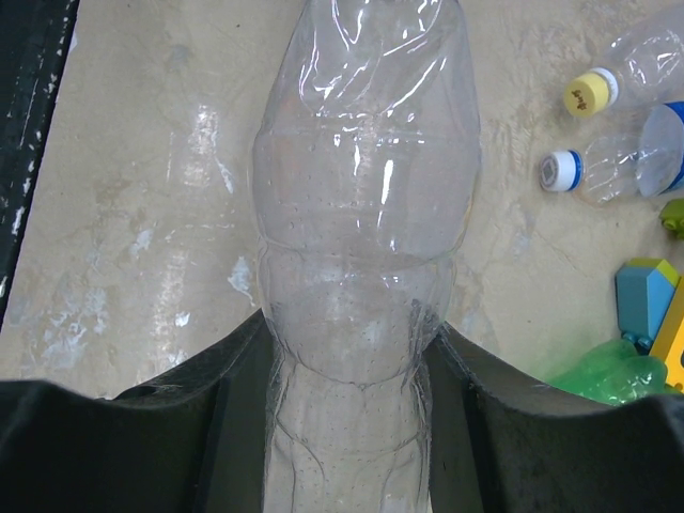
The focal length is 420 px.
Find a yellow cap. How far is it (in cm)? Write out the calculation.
Location: (588, 93)
Edges: (578, 77), (595, 113)
Span in the image = sqrt((595 - 578)^2 + (113 - 77)^2) = 40 px
Real span ≈ 2.9 cm
Depth = focal length * real span / span in the image = 420 * 2.9 / 40 = 30.4 cm
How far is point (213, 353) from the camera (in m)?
0.098
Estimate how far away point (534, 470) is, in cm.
5.4
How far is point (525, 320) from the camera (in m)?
0.322
